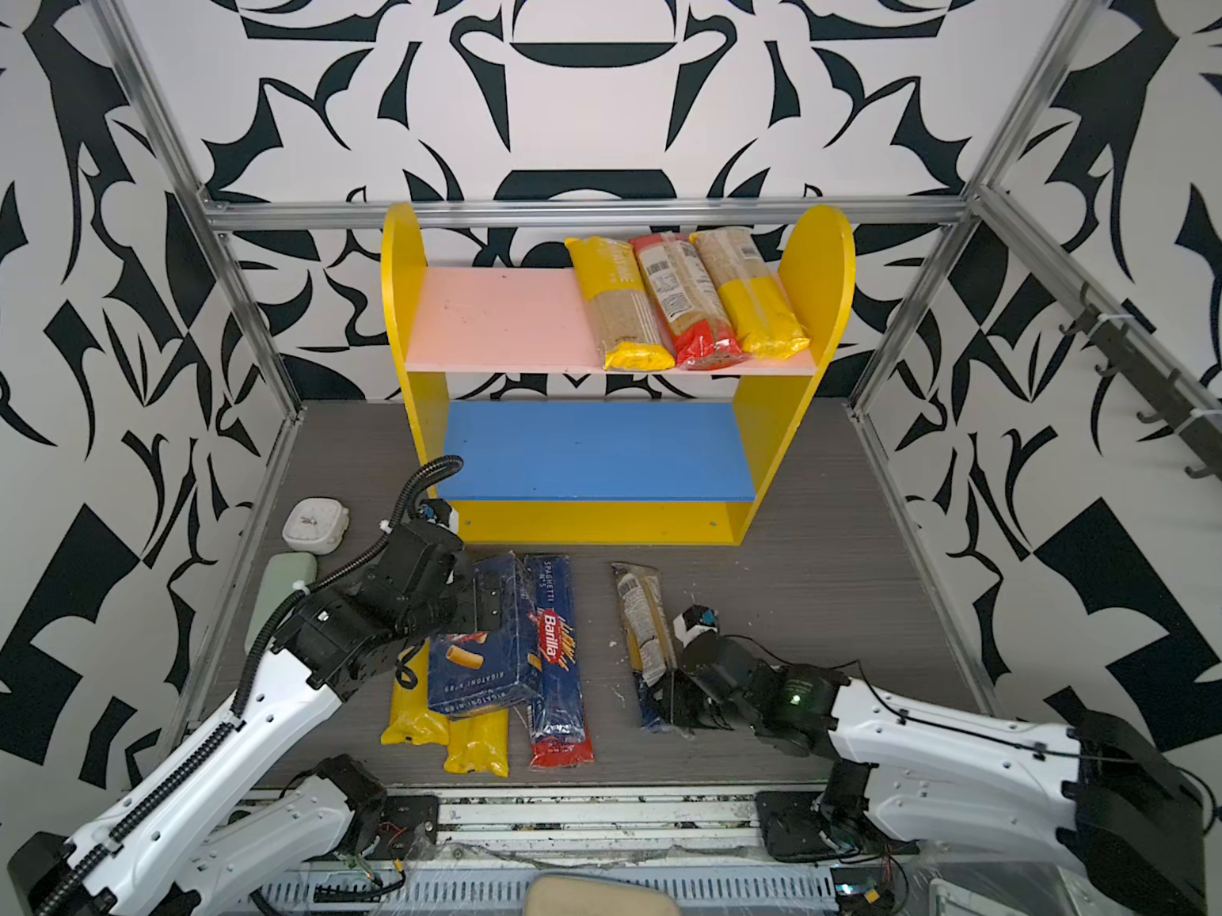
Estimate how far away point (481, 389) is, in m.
1.250
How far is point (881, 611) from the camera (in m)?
0.947
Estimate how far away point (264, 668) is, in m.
0.467
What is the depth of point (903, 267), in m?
1.044
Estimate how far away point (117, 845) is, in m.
0.393
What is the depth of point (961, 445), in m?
0.977
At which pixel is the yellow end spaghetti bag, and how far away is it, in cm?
(765, 317), 71.9 cm
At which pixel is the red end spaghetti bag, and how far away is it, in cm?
(689, 302), 72.9 cm
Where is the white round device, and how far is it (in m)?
(313, 525), 1.001 m
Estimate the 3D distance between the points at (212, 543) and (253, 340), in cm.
37.6
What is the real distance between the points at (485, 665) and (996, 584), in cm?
76.7
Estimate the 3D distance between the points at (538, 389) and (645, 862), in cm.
84.5
